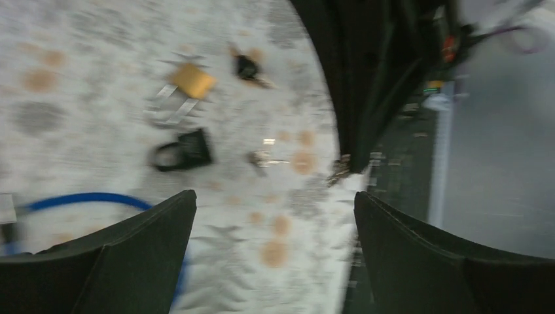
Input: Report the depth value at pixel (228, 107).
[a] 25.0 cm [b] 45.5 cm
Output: [b] 45.5 cm
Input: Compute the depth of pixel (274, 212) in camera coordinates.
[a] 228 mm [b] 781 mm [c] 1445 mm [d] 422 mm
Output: [d] 422 mm
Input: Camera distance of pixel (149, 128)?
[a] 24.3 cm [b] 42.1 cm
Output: [b] 42.1 cm
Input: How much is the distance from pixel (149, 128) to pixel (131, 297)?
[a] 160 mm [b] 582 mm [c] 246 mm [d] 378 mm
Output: [d] 378 mm
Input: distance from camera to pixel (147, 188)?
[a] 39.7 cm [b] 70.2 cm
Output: [a] 39.7 cm
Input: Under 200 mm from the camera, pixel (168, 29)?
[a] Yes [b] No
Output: [b] No
